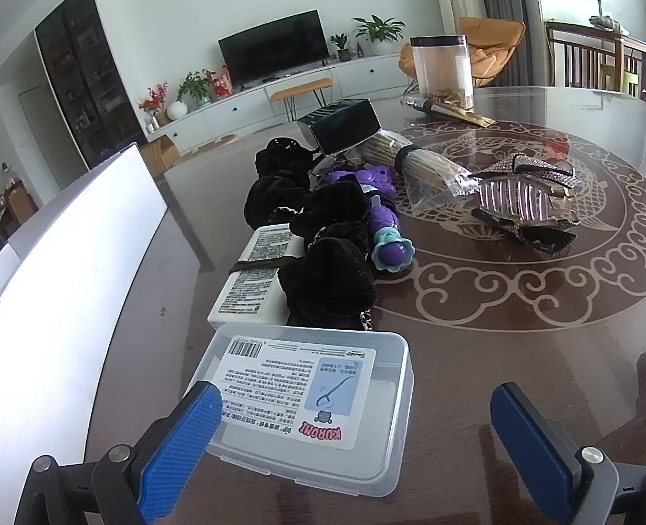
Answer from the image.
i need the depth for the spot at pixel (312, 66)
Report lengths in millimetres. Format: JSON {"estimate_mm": 2241}
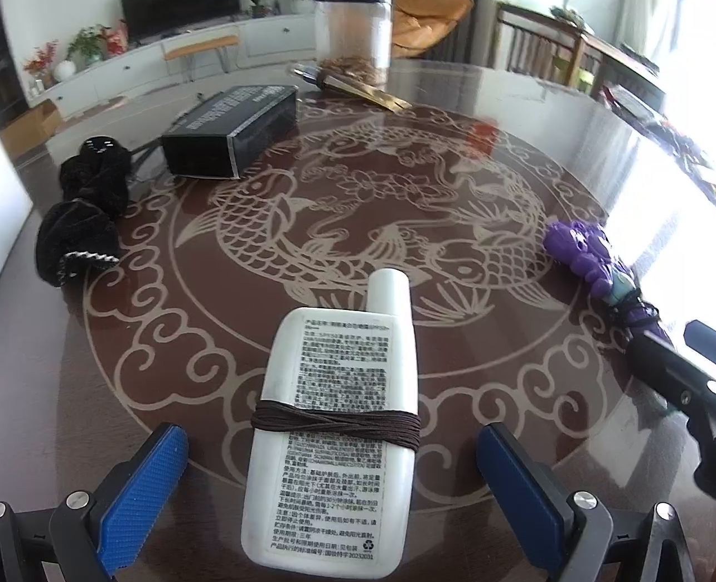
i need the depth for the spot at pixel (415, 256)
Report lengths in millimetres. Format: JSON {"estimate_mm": 168}
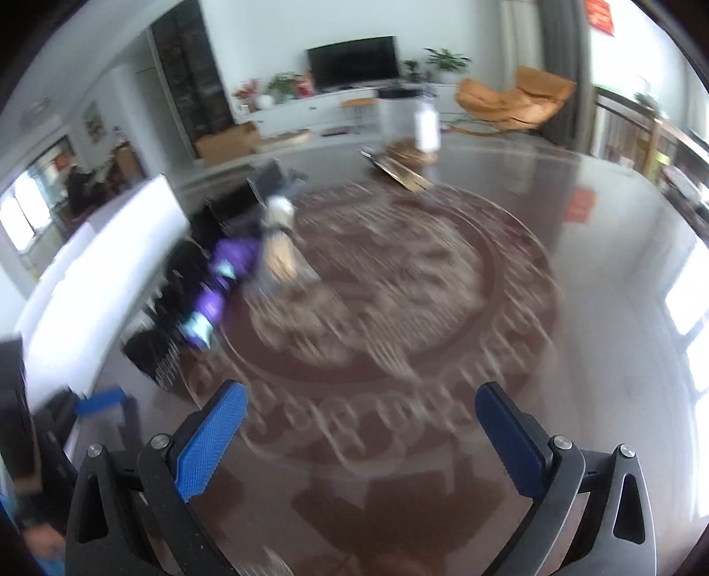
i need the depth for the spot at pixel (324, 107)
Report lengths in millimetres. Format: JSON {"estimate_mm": 2142}
